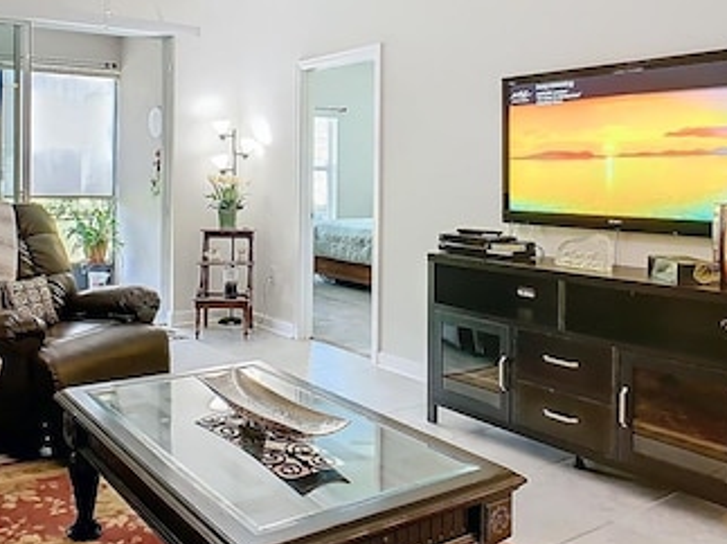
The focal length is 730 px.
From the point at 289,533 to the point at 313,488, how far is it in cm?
26

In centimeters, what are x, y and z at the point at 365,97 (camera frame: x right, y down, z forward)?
(1, -217, 898)

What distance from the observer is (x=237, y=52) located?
5.94 metres

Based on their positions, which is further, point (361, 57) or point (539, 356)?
point (361, 57)

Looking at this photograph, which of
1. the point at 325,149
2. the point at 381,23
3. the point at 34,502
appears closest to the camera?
the point at 34,502

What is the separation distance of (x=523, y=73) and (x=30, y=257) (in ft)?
9.12

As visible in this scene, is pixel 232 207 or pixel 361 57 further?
pixel 232 207

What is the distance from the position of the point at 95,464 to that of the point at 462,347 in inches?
79.2

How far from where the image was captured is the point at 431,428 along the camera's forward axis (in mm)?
3853

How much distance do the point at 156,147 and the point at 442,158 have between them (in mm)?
2722

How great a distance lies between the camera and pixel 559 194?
3741 mm

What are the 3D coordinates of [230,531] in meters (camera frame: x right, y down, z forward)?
(-0.30, 0.56, 1.67)

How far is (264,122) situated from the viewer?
5812 millimetres

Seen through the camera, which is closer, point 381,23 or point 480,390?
point 480,390

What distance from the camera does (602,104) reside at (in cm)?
351

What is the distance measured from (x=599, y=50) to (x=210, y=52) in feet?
11.1

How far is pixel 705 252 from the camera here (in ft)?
11.0

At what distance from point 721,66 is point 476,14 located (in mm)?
1404

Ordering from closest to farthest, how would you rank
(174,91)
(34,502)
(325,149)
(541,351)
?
(34,502)
(541,351)
(174,91)
(325,149)

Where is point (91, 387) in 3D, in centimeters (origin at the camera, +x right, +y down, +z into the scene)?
(-98, 41, 259)

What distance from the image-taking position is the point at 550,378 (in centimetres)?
342

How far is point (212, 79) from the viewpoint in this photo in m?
5.91

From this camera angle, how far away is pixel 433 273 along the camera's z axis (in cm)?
389
